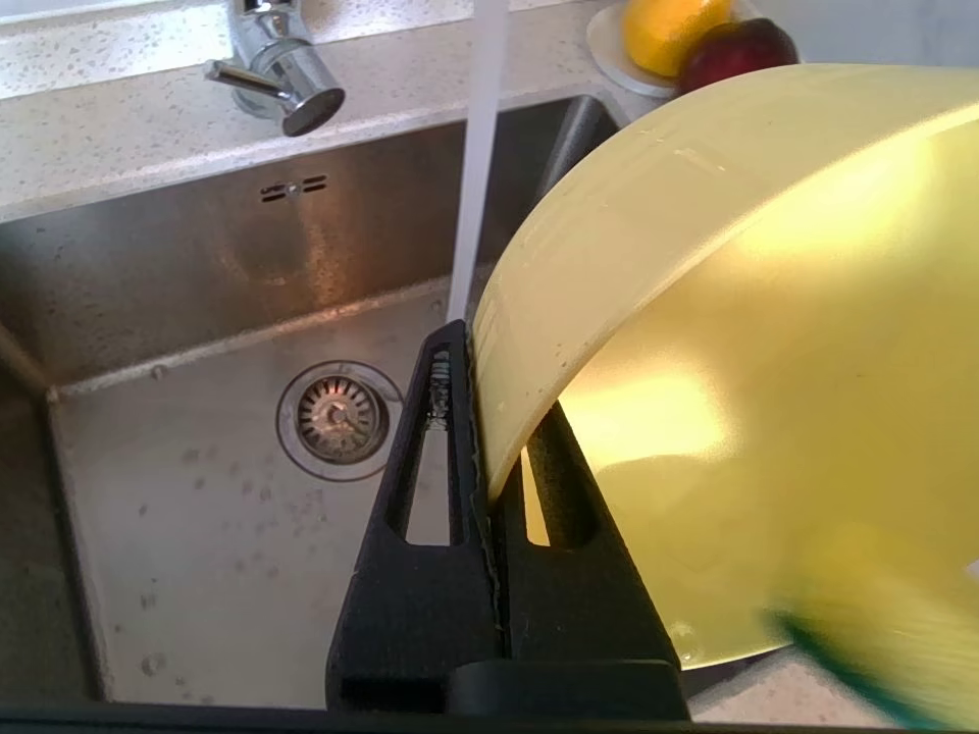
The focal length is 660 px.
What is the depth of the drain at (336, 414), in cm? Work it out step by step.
True span ≈ 11.3 cm
Opposite edges: (319, 477), (352, 361)
Span in pixels = √((352 - 319)² + (477 - 361)²) = 121 px
Distance = focal length · true span / span in pixels = 660 · 11.3 / 121 = 61.6 cm
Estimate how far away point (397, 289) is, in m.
0.635
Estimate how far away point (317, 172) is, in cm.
47.2
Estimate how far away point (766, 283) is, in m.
0.156
